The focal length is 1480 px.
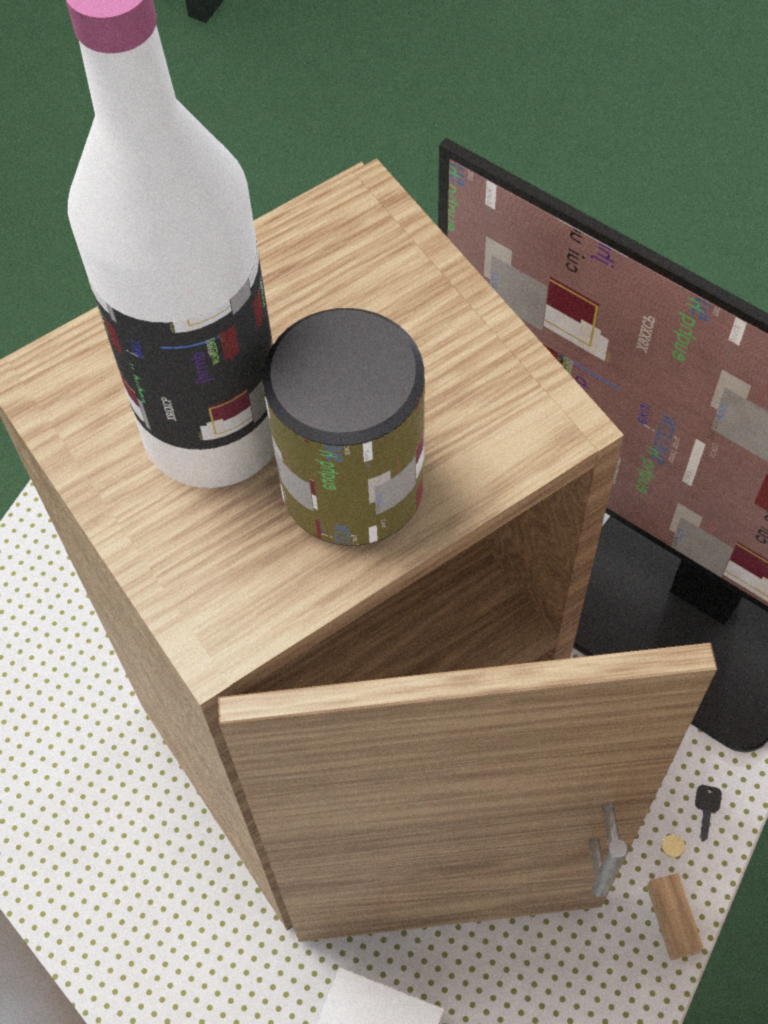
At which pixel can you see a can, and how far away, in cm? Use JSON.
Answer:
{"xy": [347, 424], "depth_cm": 65.7}

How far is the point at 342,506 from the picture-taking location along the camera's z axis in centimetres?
70.9

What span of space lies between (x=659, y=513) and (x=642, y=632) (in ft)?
0.467

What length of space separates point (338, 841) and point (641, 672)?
11.19 inches

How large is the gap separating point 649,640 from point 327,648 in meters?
0.385

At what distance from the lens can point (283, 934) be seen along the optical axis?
1.177 meters

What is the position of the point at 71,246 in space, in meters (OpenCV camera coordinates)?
(-0.482, -0.410, 2.282)

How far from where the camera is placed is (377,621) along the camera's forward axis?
1007mm

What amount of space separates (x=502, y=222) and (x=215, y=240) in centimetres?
43.9

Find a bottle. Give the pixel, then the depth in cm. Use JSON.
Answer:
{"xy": [170, 256], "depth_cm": 60.1}

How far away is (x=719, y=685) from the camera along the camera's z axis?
4.116ft

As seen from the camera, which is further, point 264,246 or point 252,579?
point 264,246

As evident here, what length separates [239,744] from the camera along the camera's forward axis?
29.12 inches

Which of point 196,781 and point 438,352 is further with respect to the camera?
point 196,781

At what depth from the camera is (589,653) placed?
127.2 centimetres

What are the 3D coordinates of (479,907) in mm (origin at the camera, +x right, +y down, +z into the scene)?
(73, 302, 1130)

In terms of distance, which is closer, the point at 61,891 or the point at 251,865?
the point at 251,865

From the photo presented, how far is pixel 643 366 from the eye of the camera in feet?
3.398

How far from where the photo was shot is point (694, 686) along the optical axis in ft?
2.416
